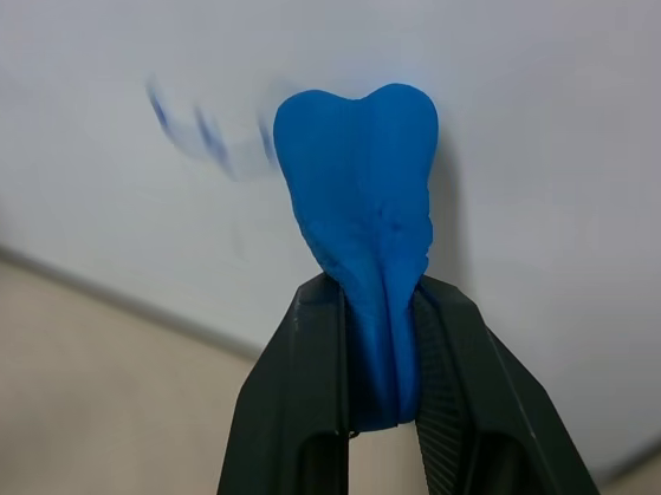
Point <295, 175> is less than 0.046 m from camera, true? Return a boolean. false
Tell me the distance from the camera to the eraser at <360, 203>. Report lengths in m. ~0.092 m
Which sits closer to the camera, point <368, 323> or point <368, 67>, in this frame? point <368, 323>
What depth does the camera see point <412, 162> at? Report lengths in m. ~0.097 m
